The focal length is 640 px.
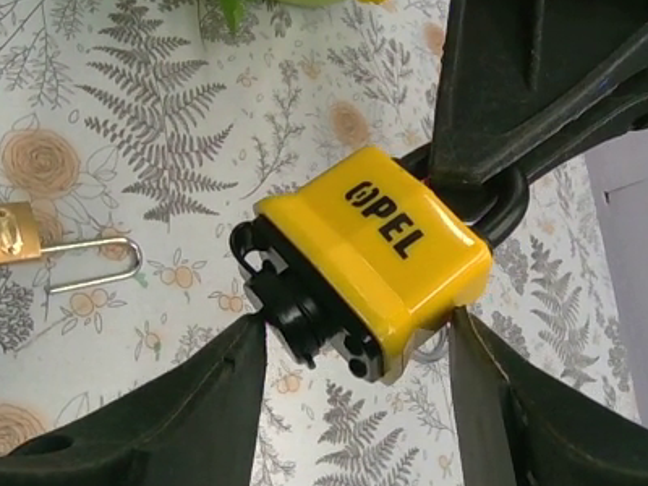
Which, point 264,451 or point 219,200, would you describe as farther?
point 219,200

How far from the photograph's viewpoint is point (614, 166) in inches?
28.56

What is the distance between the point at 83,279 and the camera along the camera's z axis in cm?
34.2

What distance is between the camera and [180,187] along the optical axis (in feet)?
1.299

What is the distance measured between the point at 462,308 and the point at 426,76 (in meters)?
0.485

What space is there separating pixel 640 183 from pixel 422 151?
630 mm

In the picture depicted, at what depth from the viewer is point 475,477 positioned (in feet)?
0.372

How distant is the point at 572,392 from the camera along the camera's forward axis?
9.5 cm

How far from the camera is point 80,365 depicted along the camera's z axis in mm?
329

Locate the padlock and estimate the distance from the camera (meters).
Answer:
(371, 256), 0.134 meters

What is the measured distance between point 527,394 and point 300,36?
0.452 meters

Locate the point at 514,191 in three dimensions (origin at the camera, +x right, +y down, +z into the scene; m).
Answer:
(0.047, -0.013, 0.156)

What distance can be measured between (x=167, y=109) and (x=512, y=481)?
1.198ft

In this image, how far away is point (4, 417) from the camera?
301mm

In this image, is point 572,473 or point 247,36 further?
point 247,36

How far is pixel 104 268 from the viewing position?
1.154 feet

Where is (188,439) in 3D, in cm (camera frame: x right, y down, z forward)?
(-1.8, 2.6, 8.6)

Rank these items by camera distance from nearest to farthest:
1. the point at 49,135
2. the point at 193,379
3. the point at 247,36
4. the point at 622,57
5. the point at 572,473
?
the point at 572,473 → the point at 193,379 → the point at 622,57 → the point at 49,135 → the point at 247,36
